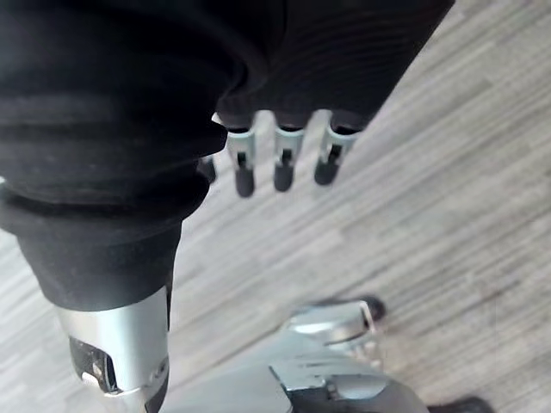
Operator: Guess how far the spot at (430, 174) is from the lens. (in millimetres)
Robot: 487 millimetres
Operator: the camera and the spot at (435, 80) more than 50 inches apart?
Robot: No
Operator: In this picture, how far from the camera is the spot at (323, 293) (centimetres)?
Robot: 50.1 centimetres
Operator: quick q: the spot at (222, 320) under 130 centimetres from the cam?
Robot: Yes
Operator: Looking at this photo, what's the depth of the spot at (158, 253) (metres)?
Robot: 0.069 metres
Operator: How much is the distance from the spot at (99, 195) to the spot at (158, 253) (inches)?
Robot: 0.9 inches
